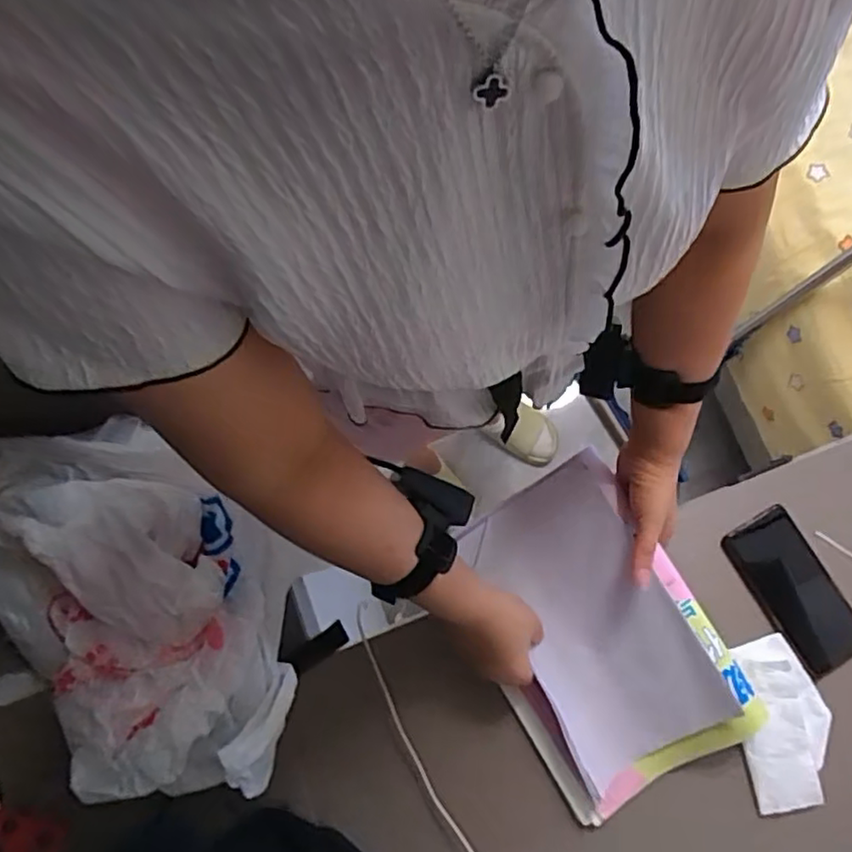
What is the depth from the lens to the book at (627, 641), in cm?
62.2
